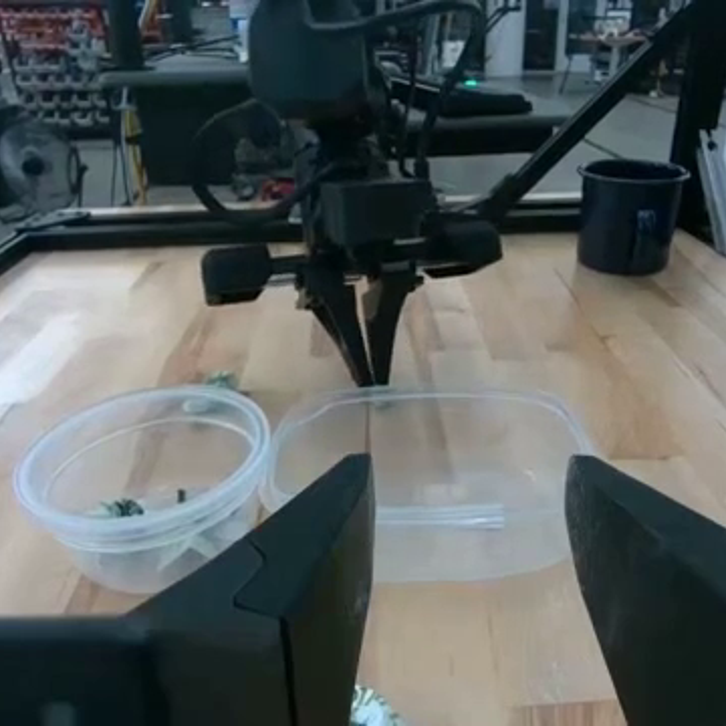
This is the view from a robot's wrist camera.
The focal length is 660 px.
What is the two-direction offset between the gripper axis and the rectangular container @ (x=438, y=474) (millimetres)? It's 4 millimetres right and 140 millimetres down in the gripper's frame.
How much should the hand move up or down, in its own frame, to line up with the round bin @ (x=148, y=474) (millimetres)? In the gripper frame, the vertical correction needed to align with the round bin @ (x=148, y=474) is 142 millimetres down.
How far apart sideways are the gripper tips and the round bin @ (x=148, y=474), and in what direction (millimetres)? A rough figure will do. It comes to 175 millimetres left.
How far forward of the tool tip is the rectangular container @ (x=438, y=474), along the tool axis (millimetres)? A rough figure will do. 255 millimetres in the pointing direction.
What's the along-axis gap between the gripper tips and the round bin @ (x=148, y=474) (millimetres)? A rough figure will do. Roughly 258 millimetres ahead of the tips.
